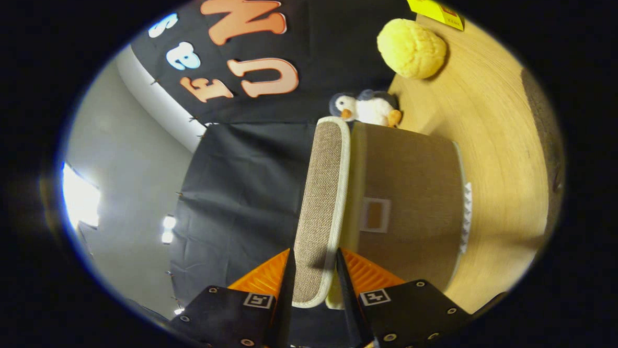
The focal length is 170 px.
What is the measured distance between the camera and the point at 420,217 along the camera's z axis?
0.144 m

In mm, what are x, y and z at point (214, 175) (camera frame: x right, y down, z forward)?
(-675, 8, 1091)

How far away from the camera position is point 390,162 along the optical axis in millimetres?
168

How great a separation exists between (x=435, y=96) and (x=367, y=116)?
0.225 metres

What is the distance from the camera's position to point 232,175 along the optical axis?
3.486 ft

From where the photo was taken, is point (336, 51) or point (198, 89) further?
point (198, 89)

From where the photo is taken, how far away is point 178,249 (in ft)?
2.889

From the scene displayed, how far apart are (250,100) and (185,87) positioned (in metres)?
0.506

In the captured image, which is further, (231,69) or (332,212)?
(231,69)

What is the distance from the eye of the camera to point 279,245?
825mm

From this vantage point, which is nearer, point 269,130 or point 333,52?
point 333,52

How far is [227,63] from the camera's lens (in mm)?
553

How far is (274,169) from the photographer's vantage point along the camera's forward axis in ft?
3.339

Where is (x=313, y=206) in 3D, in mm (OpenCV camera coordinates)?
(4, 31, 139)

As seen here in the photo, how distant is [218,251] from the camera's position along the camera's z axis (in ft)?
2.774

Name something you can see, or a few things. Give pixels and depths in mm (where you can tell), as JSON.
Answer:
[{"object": "yellow card", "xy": [431, 5]}, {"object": "small framed label window", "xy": [376, 215]}, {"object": "storage box", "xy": [408, 203], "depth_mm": 150}, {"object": "plush penguin", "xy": [366, 109], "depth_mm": 431}, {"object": "round yellow cushion", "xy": [411, 48]}]

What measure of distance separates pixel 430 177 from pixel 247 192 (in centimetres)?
98.0

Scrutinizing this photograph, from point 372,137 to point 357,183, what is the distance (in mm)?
66
